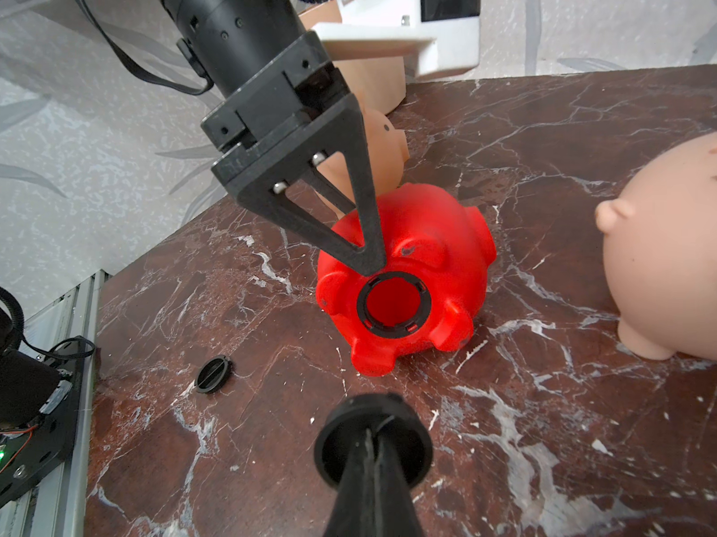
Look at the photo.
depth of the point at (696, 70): 31.6 cm
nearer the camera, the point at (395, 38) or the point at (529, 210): the point at (395, 38)
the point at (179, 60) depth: 57.1 cm
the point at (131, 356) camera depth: 37.1 cm
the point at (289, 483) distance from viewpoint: 20.0 cm
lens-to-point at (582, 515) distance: 13.8 cm
